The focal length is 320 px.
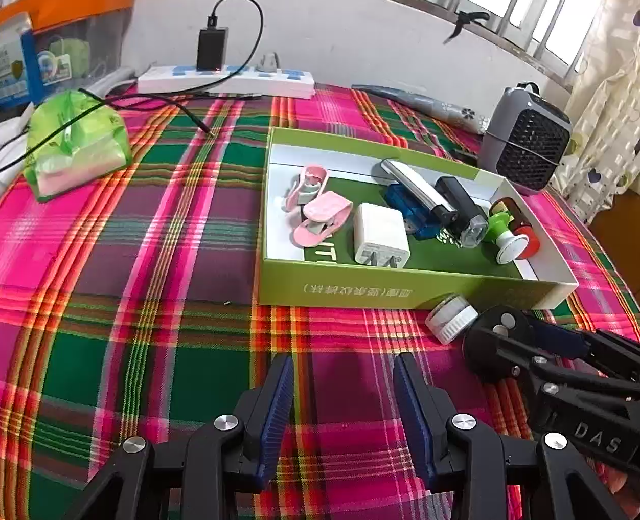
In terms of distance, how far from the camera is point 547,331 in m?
0.159

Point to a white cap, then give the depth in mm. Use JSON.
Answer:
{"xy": [450, 317], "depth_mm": 156}

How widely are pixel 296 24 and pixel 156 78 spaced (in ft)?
1.054

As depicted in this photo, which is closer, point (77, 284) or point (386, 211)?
point (77, 284)

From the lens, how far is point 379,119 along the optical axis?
0.403 meters

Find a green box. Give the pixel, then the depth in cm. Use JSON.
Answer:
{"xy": [393, 291], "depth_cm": 16.3}

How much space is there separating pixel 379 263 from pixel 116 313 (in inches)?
6.15

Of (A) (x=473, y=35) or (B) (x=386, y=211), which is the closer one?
(B) (x=386, y=211)

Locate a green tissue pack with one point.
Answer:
(76, 148)

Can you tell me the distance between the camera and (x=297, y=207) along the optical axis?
222 mm

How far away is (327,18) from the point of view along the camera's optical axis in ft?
1.617

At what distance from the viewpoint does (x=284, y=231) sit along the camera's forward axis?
0.203m

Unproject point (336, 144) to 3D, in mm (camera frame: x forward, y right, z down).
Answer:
(250, 12, -96)

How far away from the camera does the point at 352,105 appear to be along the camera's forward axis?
429mm

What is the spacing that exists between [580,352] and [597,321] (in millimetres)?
138

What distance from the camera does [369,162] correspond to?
0.264 m

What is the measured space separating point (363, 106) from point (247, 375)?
0.427m

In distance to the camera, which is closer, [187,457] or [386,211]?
[187,457]

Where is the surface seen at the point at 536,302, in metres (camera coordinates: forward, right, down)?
(0.195, 0.162, 0.030)

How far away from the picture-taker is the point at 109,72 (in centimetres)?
43.1
